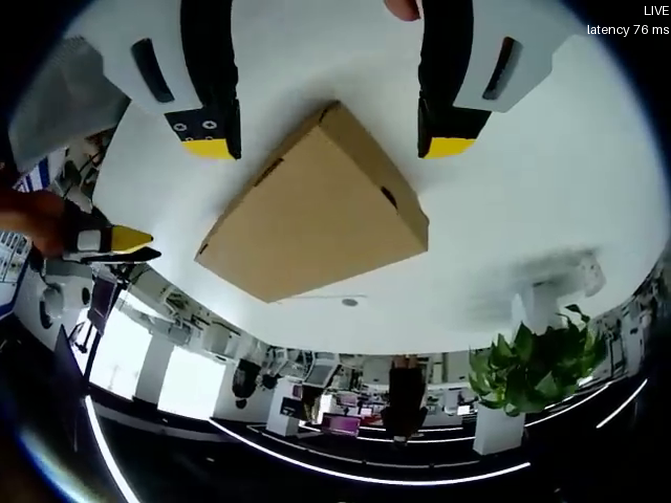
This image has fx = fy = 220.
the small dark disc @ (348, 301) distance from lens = 527 mm.
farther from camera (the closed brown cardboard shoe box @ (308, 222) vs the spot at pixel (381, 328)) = The spot at pixel (381, 328).
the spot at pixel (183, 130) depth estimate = 71 mm.
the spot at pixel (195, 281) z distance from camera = 631 mm.
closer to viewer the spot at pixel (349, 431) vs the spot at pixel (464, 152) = The spot at pixel (464, 152).
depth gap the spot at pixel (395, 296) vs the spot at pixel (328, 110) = 324 mm.
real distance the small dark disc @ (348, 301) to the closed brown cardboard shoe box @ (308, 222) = 360 mm.
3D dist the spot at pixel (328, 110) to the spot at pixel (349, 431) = 3585 mm.
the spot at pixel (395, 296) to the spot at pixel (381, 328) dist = 223 mm.
